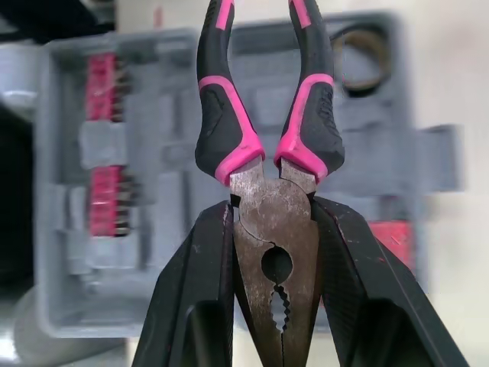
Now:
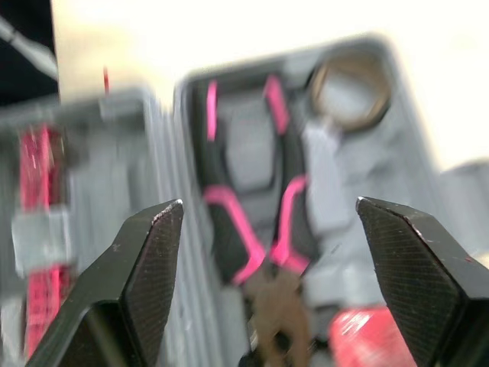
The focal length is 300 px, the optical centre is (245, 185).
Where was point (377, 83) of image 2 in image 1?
[383, 55]
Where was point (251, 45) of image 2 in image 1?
[286, 7]
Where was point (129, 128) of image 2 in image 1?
[176, 63]
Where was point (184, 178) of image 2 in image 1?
hidden
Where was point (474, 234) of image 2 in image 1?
[430, 177]
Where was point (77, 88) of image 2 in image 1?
[133, 23]
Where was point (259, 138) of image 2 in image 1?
[282, 87]
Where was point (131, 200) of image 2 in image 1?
[175, 122]
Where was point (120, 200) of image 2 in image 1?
[166, 121]
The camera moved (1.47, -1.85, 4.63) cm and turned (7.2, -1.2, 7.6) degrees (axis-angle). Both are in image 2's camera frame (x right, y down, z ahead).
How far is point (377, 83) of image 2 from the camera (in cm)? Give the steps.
In image 1: (383, 55)
Lens distortion: small
Without the rotation = (383, 55) rotated by (-7.2, 1.2, -7.6) degrees = (368, 80)
Shift in x = 368 - 377 = -9 px, too small to triangulate
Estimated depth ~ 15.5 cm
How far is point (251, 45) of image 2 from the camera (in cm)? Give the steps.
In image 1: (286, 7)
Lens distortion: small
Without the rotation = (286, 7) rotated by (-7.2, 1.2, -7.6) degrees = (270, 50)
Shift in x = 270 - 251 = 19 px
Pixels from centre = 270 - 245 = 25 px
Depth = (focal length * move right - pixels from centre * move ahead) / shift = (300 * 1.47 - 25 * 4.63) / 19 = (441 - 115.75) / 19 = 325.25 / 19 = 17.1 cm
